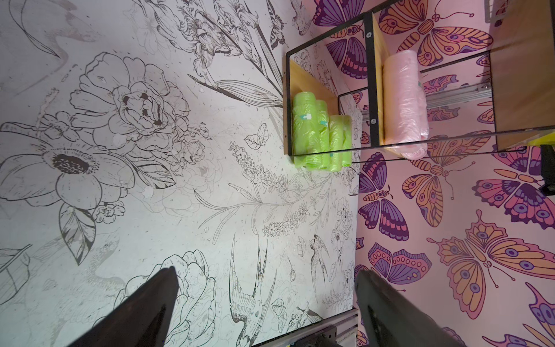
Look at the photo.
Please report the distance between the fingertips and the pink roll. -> 31.7 centimeters
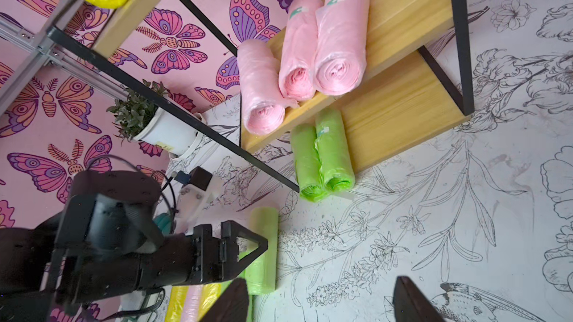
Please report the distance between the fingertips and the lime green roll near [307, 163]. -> 31.7 centimeters
